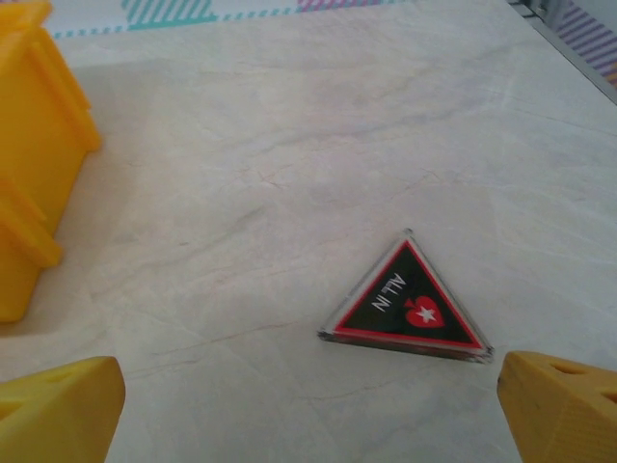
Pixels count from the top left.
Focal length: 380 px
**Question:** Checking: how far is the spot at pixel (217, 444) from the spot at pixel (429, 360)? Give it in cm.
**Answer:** 8.9 centimeters

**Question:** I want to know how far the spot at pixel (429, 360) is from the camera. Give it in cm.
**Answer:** 15.4 centimeters

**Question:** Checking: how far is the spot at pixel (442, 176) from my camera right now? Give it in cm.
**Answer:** 21.7 centimeters

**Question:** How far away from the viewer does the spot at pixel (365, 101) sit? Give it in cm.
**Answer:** 26.5 centimeters

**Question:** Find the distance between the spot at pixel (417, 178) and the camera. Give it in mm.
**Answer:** 217 millimeters

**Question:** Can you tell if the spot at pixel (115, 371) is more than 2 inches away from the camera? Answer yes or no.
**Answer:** Yes

